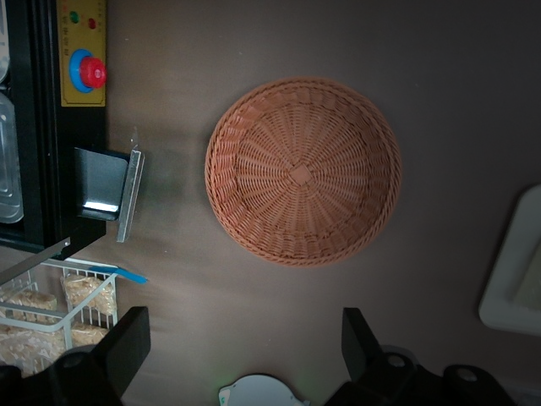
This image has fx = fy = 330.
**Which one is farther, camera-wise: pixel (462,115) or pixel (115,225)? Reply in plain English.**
Comparing pixel (462,115) with pixel (115,225), the object at greater depth is pixel (115,225).

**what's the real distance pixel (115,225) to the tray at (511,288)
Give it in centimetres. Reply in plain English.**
The tray at (511,288) lies at a distance from pixel (115,225) of about 72.0 centimeters.

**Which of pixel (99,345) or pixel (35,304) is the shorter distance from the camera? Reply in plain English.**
Comparing pixel (99,345) and pixel (35,304), the smaller distance from the camera belongs to pixel (99,345).

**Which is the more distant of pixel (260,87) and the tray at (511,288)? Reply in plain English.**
Of pixel (260,87) and the tray at (511,288), the one sitting further away is the tray at (511,288).

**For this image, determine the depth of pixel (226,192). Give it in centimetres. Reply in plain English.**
Measured from the camera, pixel (226,192) is 53.3 centimeters away.

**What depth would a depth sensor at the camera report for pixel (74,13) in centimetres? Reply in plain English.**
The z-distance from the camera to pixel (74,13) is 42.6 centimeters.

